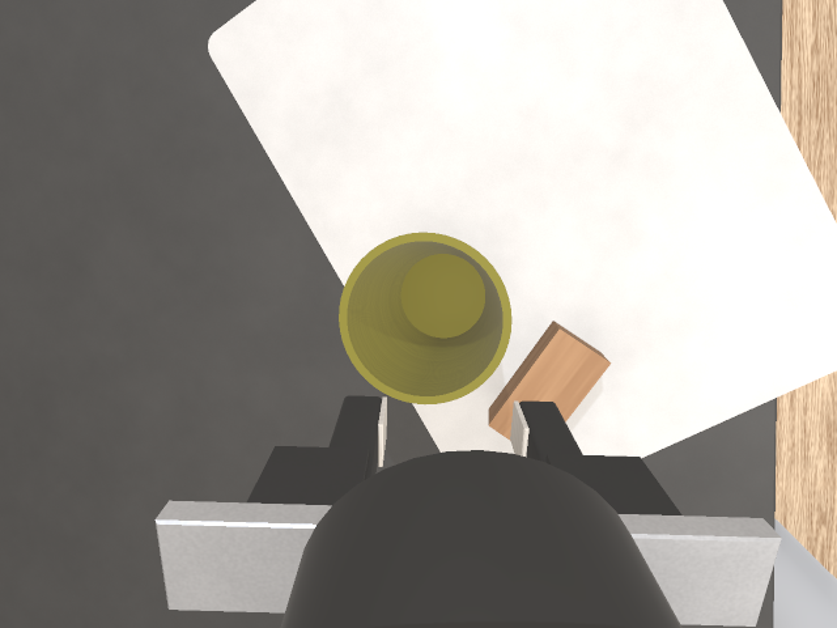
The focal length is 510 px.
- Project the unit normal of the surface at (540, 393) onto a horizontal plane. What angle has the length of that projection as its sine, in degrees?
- 0°
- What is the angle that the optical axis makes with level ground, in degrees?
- 78°
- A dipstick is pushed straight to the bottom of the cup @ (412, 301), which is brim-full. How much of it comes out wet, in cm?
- 9.0 centimetres
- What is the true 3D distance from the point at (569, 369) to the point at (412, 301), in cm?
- 9.9 centimetres
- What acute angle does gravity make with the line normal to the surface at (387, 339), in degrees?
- 85°
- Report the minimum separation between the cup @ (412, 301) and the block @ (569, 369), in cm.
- 3.2 centimetres
